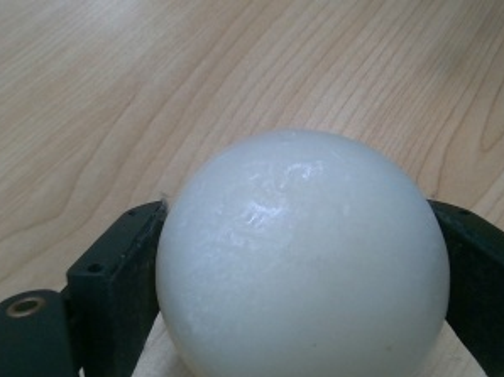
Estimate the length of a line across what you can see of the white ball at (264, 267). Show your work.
Physical size ≈ 6.1 cm
Endpoints: (158, 267), (447, 267)
Apparent size = 447 - 158 = 289 px
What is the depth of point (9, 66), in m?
0.161
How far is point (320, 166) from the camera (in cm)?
7.6
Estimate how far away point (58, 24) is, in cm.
17.0
